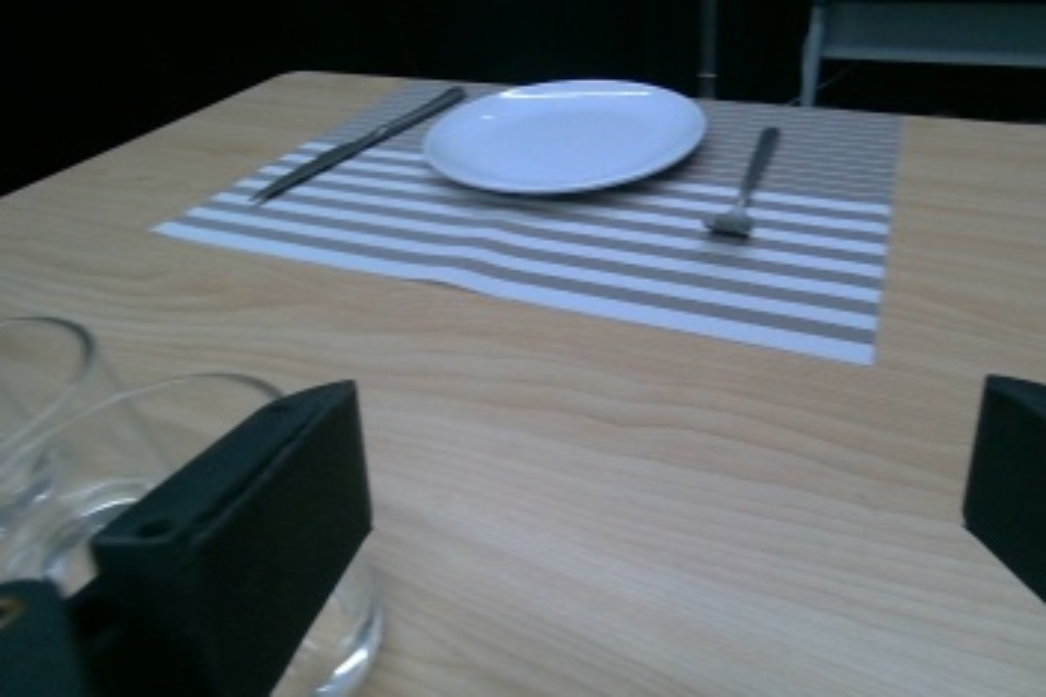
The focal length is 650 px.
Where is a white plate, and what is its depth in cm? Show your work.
Pixel: (561, 137)
Endpoints: (428, 136), (700, 136)
Size in the image = 700 - 428 = 272 px
Physical size: about 19.8 cm
Distance from the camera = focal length * physical size / size in the image = 650 * 19.8 / 272 = 47.3 cm
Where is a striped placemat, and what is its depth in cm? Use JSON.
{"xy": [608, 253], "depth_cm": 36.5}
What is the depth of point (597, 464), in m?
0.249
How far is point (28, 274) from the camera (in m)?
0.391
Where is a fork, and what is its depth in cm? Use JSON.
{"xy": [730, 223], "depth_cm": 36.9}
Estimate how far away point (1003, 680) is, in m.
0.181
